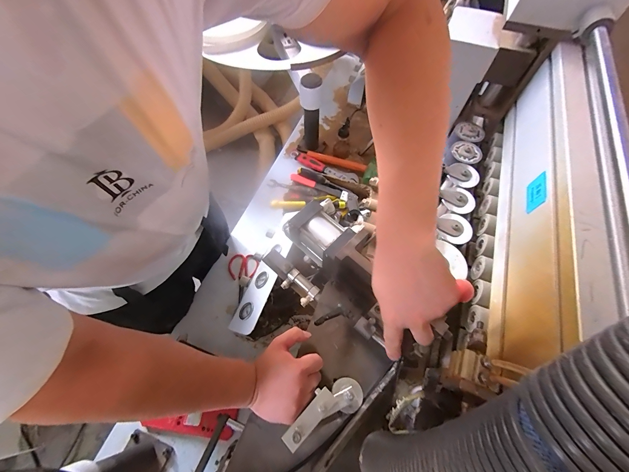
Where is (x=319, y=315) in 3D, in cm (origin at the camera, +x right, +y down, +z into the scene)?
(1.0, 14.9, 50.0)

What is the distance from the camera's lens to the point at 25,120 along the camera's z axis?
16.3 cm

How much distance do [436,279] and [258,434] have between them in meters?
0.37

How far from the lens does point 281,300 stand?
0.82 m

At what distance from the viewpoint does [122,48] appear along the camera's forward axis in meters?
0.19

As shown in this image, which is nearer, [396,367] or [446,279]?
[446,279]

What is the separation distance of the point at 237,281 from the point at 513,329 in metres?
0.71

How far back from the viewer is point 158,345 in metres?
0.32

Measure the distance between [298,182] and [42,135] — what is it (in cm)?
81.8

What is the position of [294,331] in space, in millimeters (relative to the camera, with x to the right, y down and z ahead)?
(-35, 164, 458)

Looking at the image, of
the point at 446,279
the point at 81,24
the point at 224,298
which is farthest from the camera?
the point at 224,298

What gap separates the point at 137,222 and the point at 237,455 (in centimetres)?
37.8

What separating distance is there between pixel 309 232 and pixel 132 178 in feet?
1.03

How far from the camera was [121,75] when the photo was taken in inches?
7.64

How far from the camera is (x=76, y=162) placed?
198mm

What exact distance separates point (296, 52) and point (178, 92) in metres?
0.91

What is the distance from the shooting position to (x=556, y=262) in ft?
1.05

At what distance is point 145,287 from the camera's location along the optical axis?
0.54 meters

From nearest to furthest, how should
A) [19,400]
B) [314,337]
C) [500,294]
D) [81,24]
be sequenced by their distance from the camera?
1. [81,24]
2. [19,400]
3. [500,294]
4. [314,337]

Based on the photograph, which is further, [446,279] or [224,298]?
[224,298]

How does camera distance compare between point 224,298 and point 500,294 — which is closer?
point 500,294

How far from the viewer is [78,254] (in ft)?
0.79

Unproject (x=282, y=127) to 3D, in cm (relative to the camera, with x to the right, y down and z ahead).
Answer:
(-23.5, -79.0, 193.8)
